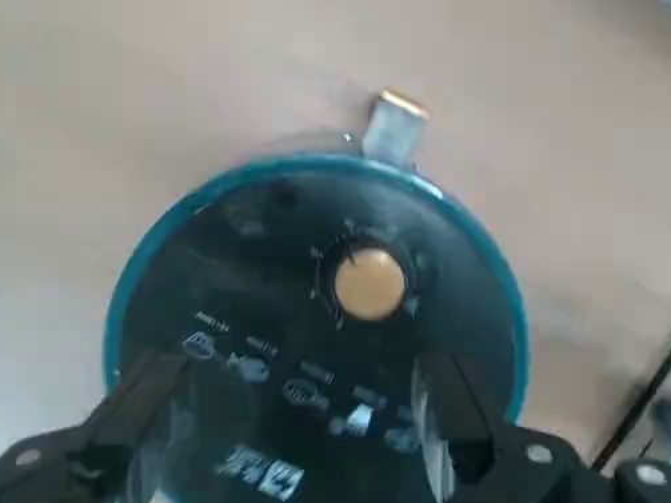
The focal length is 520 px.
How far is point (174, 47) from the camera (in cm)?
48.3
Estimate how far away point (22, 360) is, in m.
0.516
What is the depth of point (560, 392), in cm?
53.6
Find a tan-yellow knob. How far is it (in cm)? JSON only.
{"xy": [370, 278], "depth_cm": 22.7}
